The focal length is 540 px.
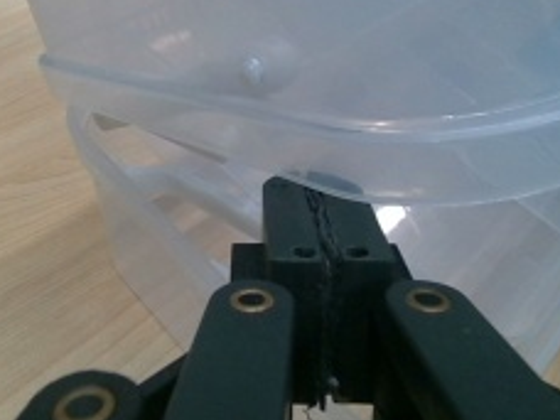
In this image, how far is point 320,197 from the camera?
10.8 cm

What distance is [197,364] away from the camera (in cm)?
6.3

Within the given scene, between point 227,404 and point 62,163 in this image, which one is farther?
point 62,163

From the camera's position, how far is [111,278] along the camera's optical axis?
0.886 feet

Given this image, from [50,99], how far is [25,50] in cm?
5.3

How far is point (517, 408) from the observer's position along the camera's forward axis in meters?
0.057

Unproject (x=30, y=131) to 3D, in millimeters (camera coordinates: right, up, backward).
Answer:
(-152, 48, -314)

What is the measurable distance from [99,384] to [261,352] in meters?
0.019

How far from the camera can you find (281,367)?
0.206 feet

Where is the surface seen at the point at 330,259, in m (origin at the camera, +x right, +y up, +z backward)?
(0.008, -0.008, -0.087)

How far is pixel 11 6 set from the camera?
37.7cm

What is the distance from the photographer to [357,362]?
8.5 centimetres

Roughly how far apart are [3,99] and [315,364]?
1.033 ft

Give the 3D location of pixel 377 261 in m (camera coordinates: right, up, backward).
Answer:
(0.015, -0.008, -0.083)

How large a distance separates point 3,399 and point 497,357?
23.0cm

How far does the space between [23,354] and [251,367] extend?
21.8 cm

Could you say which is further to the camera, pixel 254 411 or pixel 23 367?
pixel 23 367

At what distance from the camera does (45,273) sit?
26.6 cm

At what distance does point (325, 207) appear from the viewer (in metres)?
0.099

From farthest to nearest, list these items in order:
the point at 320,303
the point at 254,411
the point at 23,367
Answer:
the point at 23,367 > the point at 320,303 > the point at 254,411

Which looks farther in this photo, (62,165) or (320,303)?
(62,165)

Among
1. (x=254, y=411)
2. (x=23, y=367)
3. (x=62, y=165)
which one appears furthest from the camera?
(x=62, y=165)
